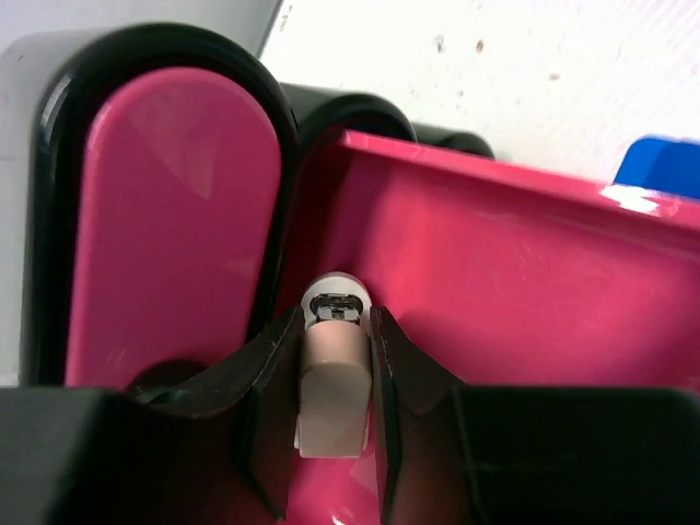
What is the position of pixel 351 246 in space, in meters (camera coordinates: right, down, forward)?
(0.000, -0.008, 0.156)

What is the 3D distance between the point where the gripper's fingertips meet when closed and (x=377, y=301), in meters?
0.02

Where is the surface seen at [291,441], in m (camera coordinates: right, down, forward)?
(-0.016, 0.045, 0.111)

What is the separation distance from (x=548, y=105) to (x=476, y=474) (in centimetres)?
19.6

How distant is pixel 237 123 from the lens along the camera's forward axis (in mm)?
116

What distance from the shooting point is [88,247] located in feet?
0.34

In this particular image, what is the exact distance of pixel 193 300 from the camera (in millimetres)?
125

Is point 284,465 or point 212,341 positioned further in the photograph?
point 212,341

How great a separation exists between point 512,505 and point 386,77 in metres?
0.27

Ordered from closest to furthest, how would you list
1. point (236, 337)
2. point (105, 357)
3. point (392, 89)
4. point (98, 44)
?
1. point (98, 44)
2. point (105, 357)
3. point (236, 337)
4. point (392, 89)

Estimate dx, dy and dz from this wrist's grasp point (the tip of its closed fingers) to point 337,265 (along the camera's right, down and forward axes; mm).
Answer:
(0, -18, 8)

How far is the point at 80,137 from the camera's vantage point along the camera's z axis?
0.313 ft

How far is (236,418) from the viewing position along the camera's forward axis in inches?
2.36

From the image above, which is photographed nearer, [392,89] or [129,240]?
[129,240]

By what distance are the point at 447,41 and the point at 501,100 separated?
0.172 feet

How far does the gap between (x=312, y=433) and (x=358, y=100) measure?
0.10 meters

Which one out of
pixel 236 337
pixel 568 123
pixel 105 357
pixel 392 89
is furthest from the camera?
pixel 392 89

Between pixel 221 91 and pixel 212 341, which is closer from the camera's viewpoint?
pixel 221 91

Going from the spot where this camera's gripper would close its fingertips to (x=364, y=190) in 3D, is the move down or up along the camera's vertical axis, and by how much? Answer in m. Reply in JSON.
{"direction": "up", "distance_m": 0.043}

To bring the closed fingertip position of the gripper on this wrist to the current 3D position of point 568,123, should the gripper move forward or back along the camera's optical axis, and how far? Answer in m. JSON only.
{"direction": "forward", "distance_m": 0.034}

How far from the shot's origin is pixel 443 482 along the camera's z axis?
1.77 inches

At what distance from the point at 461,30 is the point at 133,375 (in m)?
0.22

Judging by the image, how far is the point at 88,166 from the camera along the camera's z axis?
9.9cm

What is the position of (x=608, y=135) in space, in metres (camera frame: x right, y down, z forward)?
(0.104, -0.054, 0.172)

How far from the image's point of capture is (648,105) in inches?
6.36

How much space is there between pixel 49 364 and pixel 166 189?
0.05 m

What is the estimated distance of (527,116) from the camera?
197mm
